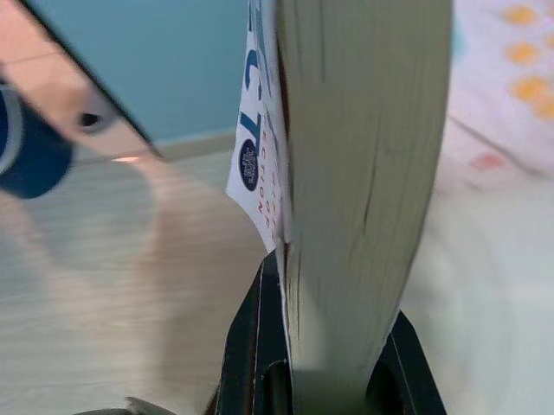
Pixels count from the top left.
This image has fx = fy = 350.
**Quick one: depth of the spot at pixel (424, 59)? [cm] Reply in plain English.**
Close to 4.7 cm.

**Quick one: depth of the spot at pixel (351, 389)? [cm] Reply in plain English.**
Close to 6.3 cm.

**Quick one: depth of the spot at pixel (325, 380)? [cm] Reply in plain English.**
Close to 6.2 cm.

**Quick one: depth of the spot at pixel (299, 388)? [cm] Reply in plain English.**
Close to 6.3 cm.

**Quick one: depth of the spot at pixel (184, 280)? [cm] Reply in plain English.**
Close to 81.5 cm.

